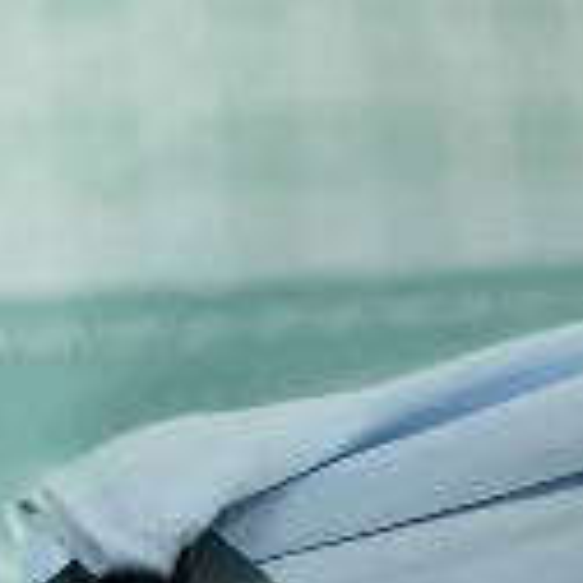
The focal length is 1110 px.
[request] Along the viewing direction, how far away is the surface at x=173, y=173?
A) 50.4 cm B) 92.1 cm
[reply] A)
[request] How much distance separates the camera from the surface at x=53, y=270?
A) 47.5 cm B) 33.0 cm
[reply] A)
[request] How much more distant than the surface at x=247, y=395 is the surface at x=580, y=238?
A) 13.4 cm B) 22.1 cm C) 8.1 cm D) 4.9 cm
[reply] C)
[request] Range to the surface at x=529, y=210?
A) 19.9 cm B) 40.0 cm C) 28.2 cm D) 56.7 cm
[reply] D)
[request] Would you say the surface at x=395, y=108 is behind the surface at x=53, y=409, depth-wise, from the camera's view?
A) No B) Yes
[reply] B)
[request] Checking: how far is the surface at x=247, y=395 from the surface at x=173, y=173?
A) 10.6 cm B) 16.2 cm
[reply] A)
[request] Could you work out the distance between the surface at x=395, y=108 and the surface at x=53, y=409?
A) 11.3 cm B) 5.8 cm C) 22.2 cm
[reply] C)
